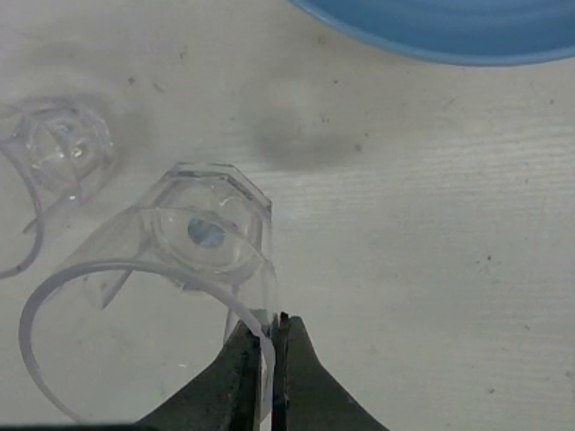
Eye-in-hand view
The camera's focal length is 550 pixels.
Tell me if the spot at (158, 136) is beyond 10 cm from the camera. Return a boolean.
true
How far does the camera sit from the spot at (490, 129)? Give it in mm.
Its depth is about 218 mm.
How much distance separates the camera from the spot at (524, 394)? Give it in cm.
The spot at (524, 394) sits about 26.1 cm away.
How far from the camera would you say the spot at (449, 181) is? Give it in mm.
Estimated at 229 mm.
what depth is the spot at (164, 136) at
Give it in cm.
I'd say 25.2 cm.
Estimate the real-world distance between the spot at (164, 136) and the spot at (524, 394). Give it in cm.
Around 21.2 cm, point to point.
